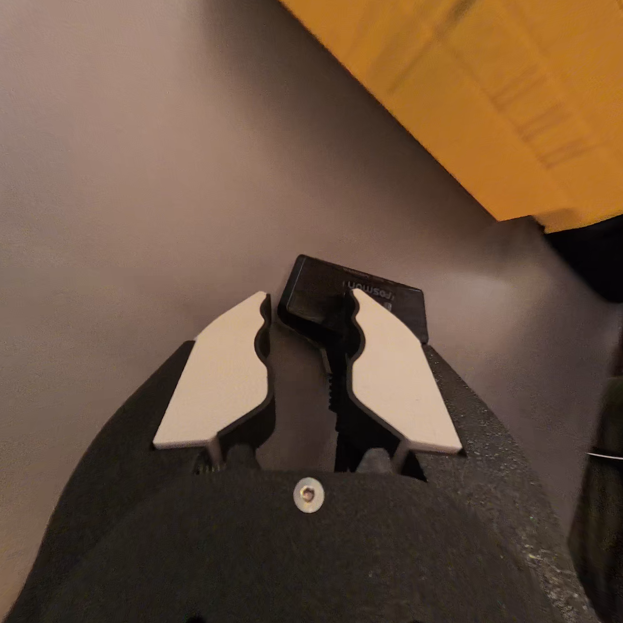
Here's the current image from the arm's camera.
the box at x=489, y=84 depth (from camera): 133 millimeters.
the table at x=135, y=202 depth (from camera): 130 millimeters.
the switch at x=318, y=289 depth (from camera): 141 millimeters.
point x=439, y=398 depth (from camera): 73 millimeters.
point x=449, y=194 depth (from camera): 200 millimeters.
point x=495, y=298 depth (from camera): 217 millimeters.
